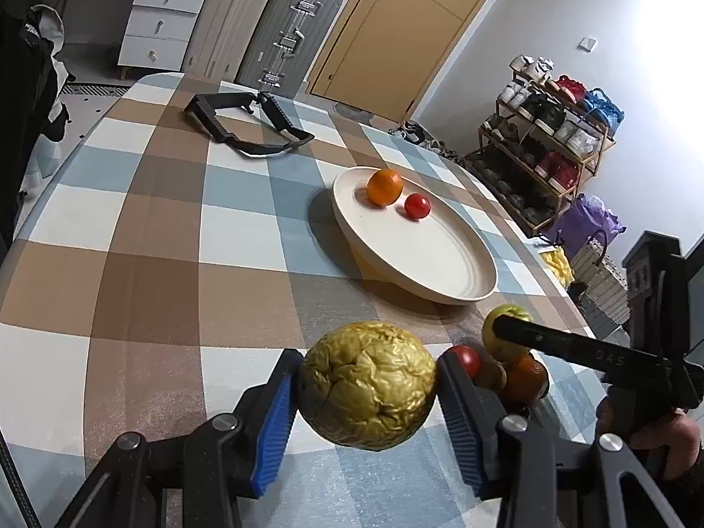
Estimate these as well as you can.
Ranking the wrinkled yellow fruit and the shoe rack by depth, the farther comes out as the shoe rack.
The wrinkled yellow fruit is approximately 0.04 m in width.
